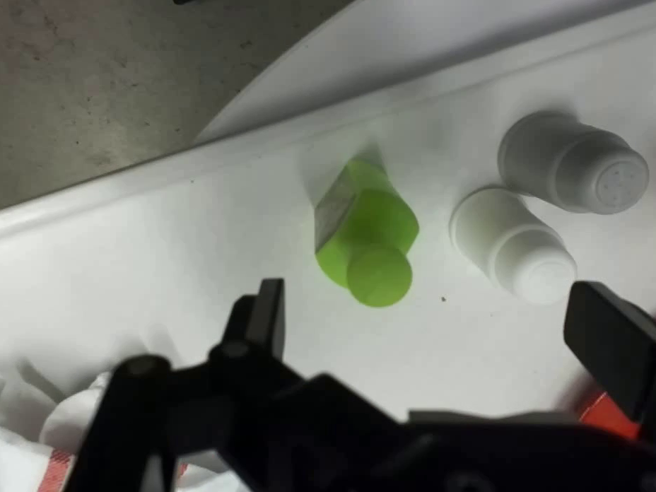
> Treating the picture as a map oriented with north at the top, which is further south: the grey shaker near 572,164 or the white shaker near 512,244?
the white shaker
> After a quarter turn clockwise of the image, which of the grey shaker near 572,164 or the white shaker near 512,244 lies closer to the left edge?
the white shaker
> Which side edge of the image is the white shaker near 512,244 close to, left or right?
right
